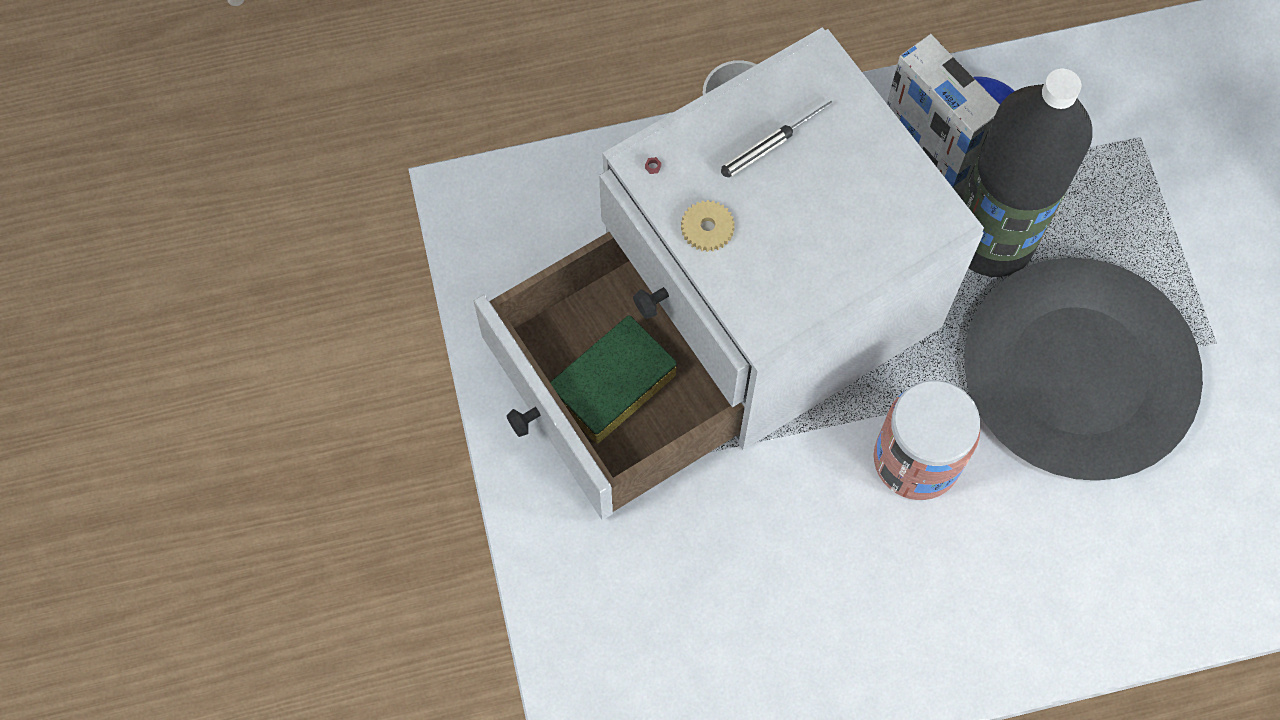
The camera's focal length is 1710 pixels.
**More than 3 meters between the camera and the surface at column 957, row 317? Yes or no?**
No.

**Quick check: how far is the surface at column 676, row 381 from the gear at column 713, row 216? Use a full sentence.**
Going straight from the surface at column 676, row 381 to the gear at column 713, row 216 covers 0.23 meters.

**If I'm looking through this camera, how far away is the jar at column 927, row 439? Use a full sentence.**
Relative to the camera, the jar at column 927, row 439 sits at a depth of 1.54 meters.

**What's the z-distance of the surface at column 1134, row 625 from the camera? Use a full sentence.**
In camera coordinates, the surface at column 1134, row 625 has a depth of 1.60 meters.

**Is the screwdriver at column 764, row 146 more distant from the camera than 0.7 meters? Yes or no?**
Yes.

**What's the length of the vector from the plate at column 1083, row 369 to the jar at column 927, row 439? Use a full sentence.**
Going straight from the plate at column 1083, row 369 to the jar at column 927, row 439 covers 0.24 meters.

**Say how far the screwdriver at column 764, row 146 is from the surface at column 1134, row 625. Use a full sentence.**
distance from the screwdriver at column 764, row 146 to the surface at column 1134, row 625 is roughly 0.57 meters

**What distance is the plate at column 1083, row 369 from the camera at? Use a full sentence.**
From where the picture was taken, the plate at column 1083, row 369 is about 1.69 meters away.

